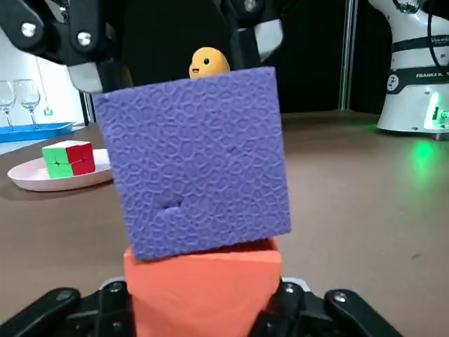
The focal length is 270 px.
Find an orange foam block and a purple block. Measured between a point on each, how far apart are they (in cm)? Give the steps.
Orange foam block: at (209, 294), depth ≈ 10.0 cm
Purple block: at (195, 147), depth ≈ 8.6 cm
Offset in the image plane ≈ 5.3 cm
Depth offset = 10.0 - 8.6 = 1.4 cm
Total distance = √(offset in the image plane² + depth offset²) = √(5.3² + 1.4²) = 5.5 cm
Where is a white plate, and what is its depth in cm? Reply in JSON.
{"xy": [33, 170], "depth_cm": 43.8}
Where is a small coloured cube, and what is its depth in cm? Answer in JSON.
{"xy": [69, 158], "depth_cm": 39.7}
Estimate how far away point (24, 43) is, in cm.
11.6
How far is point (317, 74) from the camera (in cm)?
124.5
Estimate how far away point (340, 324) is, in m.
0.09
